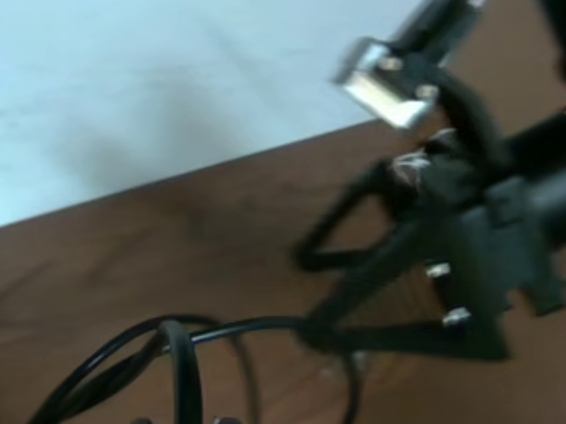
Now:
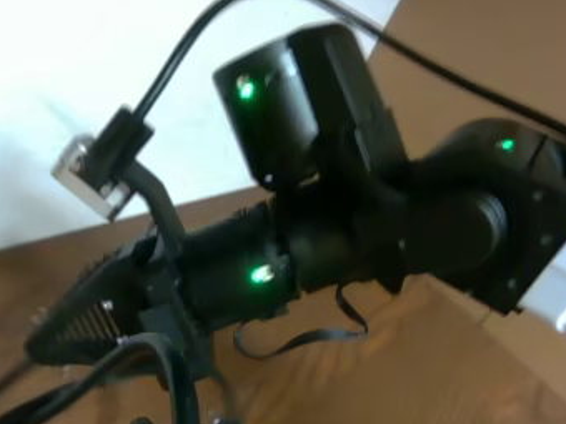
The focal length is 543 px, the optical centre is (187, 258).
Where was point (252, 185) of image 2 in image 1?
[360, 121]
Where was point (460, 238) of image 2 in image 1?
moved
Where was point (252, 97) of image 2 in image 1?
moved
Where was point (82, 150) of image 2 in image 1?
moved
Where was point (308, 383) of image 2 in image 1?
hidden
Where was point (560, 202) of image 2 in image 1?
moved
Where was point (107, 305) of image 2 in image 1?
moved
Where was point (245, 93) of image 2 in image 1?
moved
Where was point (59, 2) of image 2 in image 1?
out of view
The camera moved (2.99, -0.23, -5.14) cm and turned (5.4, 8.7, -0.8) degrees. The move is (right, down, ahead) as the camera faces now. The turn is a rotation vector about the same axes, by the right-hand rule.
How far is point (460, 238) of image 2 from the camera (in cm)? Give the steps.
Match in image 1: it moved, so can't triangulate
Depth by eye ≈ 20.7 cm
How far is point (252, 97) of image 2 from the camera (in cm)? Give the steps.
Match in image 1: it moved, so can't triangulate
Depth by eye ≈ 24.5 cm
